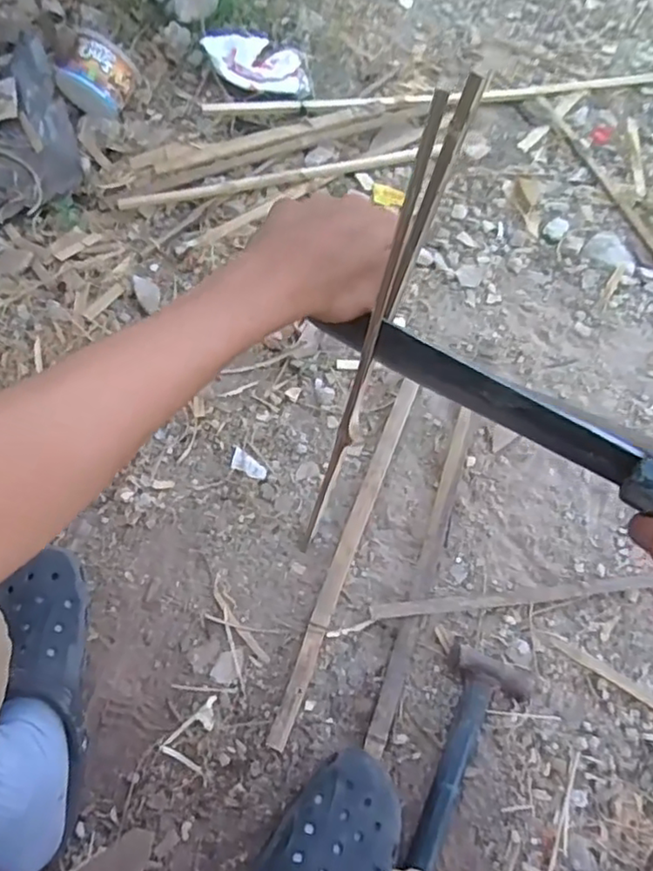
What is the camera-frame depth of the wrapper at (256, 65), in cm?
95.5
